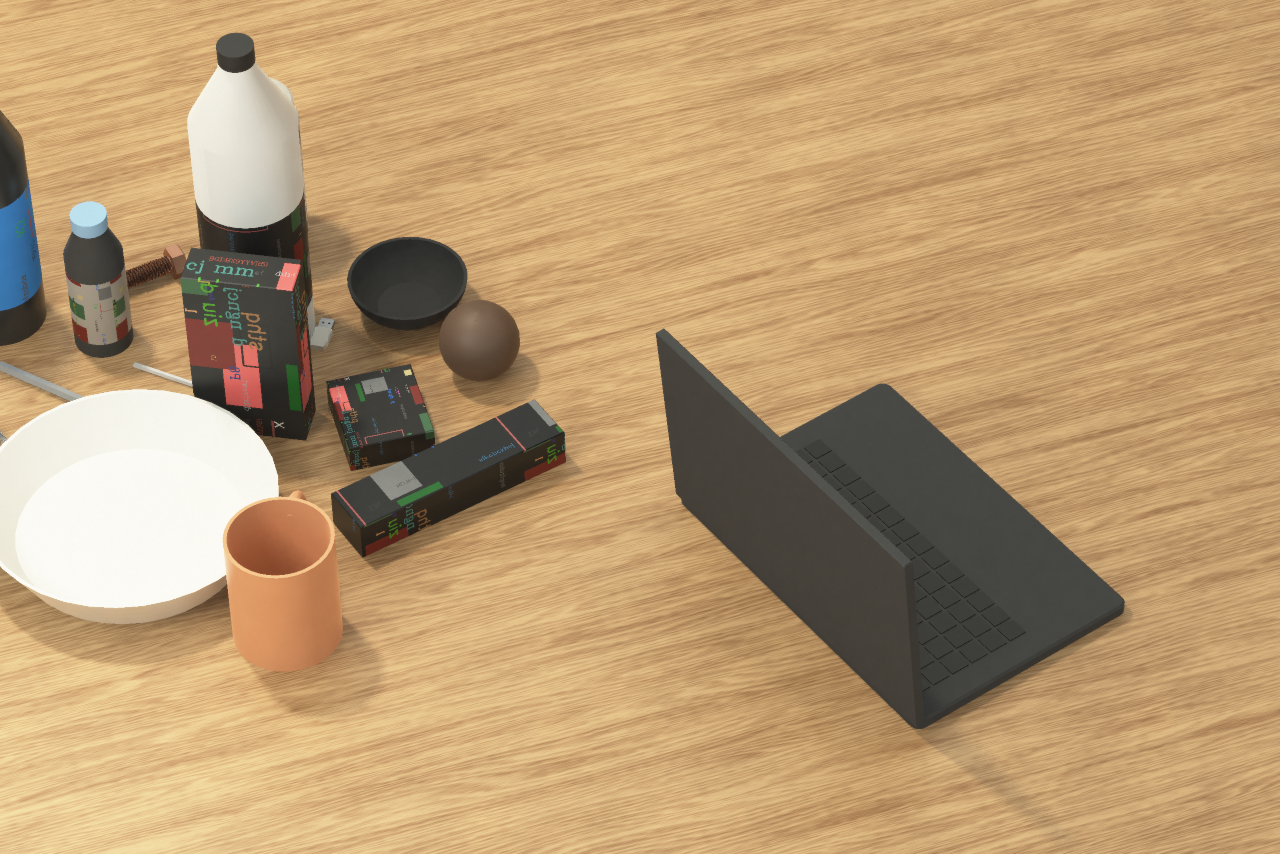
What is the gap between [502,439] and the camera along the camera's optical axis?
12.994 feet

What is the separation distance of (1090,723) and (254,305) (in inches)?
29.04

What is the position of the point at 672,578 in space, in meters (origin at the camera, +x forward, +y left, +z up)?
(3.899, -0.026, -0.120)

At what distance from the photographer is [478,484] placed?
155.29 inches

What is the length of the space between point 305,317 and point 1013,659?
2.075 ft

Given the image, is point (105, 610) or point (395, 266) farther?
point (395, 266)

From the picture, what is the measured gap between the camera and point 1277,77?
430.7cm

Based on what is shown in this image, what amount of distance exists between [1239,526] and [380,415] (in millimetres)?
696

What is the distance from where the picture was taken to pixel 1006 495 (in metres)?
3.941

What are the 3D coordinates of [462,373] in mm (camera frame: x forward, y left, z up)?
(4030, 145, 44)

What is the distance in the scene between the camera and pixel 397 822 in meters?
3.727

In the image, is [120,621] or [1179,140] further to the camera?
[1179,140]

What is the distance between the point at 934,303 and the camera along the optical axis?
4.114m

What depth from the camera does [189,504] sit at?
3959 mm

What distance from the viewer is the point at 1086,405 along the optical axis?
13.213 ft

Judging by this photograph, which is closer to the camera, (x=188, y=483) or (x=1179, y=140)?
(x=188, y=483)

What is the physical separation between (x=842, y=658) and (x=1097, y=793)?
233 millimetres
